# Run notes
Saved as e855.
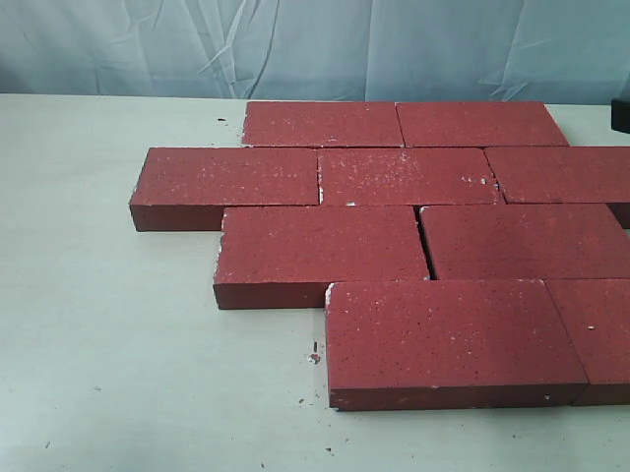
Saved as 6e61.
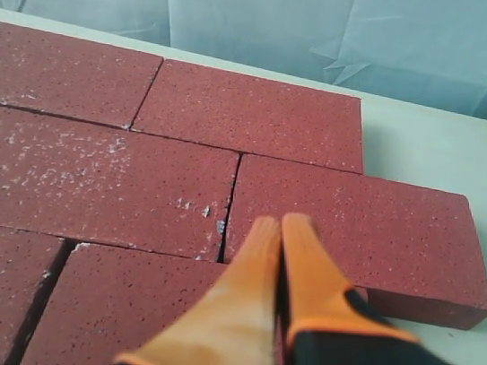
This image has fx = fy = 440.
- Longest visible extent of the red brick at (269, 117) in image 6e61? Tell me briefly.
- Somewhere around 9.3 inches.
